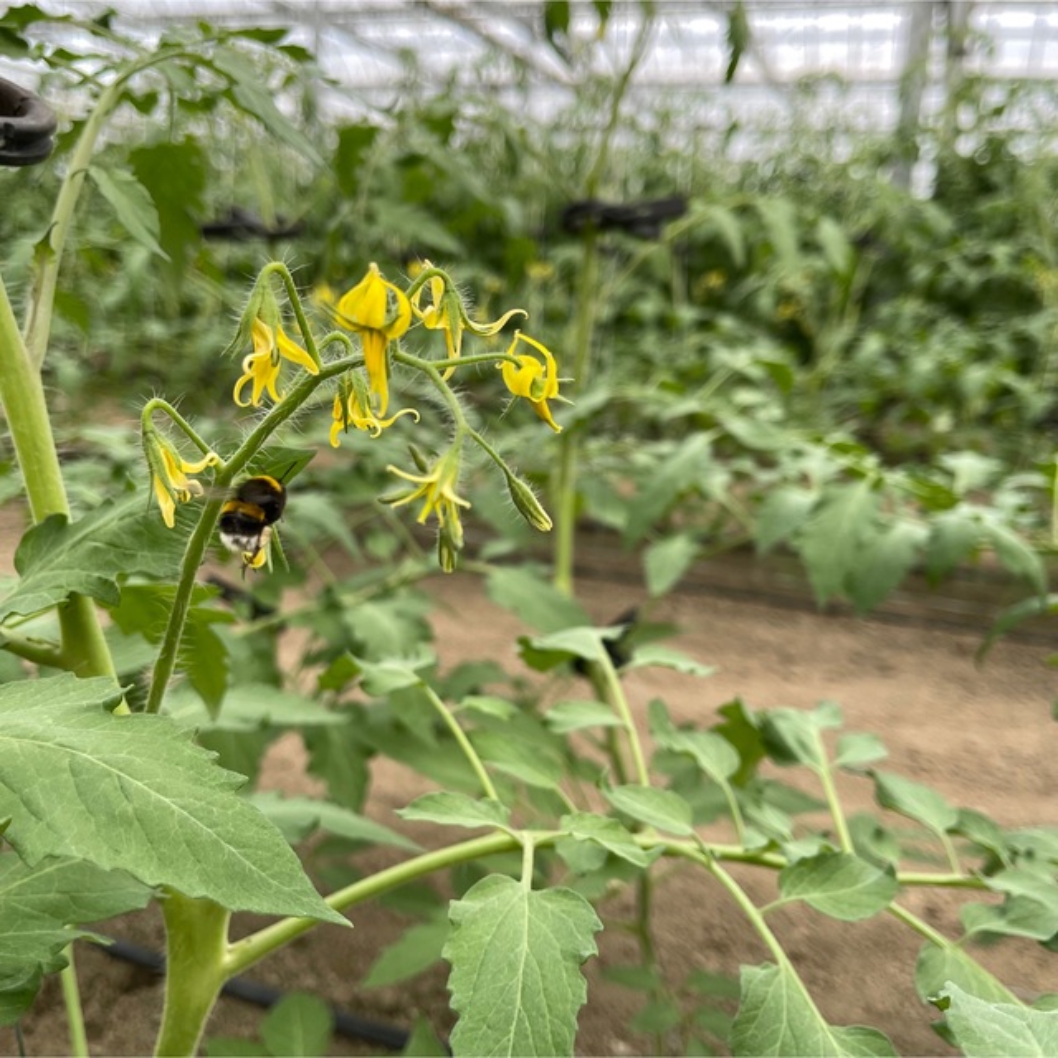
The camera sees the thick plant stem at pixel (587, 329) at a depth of 0.996 m.
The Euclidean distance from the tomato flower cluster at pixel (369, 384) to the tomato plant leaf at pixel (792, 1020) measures 0.270 m.
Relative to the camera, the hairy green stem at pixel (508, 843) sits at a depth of 0.553 m.
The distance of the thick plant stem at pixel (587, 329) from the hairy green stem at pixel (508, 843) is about 0.514 m.
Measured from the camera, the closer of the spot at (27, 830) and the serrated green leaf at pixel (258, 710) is the spot at (27, 830).
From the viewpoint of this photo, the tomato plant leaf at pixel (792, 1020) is 0.519 m away.
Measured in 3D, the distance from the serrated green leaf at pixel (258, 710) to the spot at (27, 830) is 0.243 m.
